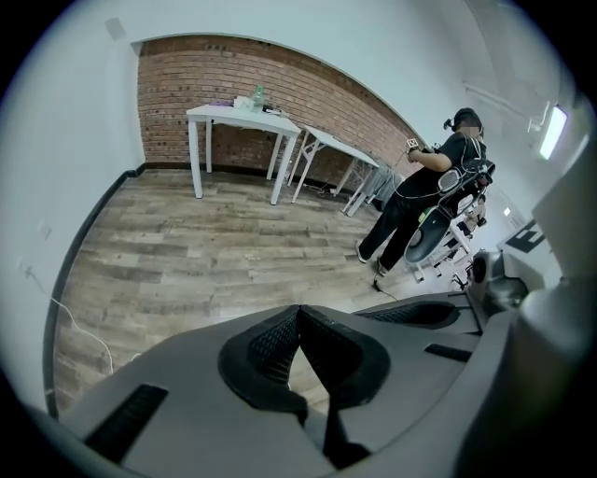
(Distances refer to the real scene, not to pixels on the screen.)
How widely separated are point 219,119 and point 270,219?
88.6 cm

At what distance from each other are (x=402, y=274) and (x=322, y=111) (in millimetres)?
2096

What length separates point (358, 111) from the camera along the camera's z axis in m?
1.24

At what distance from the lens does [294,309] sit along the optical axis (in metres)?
0.10

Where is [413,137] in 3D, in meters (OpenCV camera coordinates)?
(1.818, -1.546, 1.532)

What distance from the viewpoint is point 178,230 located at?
0.88m

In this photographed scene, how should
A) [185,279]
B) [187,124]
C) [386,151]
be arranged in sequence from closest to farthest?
[185,279] < [187,124] < [386,151]

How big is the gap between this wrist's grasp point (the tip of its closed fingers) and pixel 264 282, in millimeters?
849

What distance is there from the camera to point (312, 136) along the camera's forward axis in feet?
4.36

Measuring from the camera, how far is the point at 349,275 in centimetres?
117.4

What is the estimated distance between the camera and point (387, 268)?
1256mm

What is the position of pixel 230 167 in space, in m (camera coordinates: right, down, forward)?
(-0.771, -0.826, 1.484)

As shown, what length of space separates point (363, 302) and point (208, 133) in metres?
2.13

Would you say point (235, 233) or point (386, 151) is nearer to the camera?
point (235, 233)

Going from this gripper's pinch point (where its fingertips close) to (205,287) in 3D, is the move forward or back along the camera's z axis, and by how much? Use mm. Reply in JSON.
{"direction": "forward", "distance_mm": 627}

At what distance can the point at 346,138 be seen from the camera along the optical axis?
1501 millimetres

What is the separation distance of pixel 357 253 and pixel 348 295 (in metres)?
0.51

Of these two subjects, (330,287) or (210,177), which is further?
(210,177)

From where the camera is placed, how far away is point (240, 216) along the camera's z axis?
1.18 m

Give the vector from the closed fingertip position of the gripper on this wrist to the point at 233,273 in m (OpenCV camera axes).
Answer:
(-0.413, 0.178, 0.748)

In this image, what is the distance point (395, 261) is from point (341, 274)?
1.917 feet

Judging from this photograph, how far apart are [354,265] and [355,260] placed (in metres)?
0.06

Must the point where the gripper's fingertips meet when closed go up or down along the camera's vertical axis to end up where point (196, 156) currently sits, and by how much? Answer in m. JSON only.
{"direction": "up", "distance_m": 0.666}

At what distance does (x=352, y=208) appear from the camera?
67.46 inches

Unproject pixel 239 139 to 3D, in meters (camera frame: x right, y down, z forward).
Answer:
(-0.606, -1.045, 1.271)

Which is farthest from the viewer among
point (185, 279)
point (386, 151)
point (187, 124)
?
point (386, 151)

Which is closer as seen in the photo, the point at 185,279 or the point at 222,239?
the point at 185,279
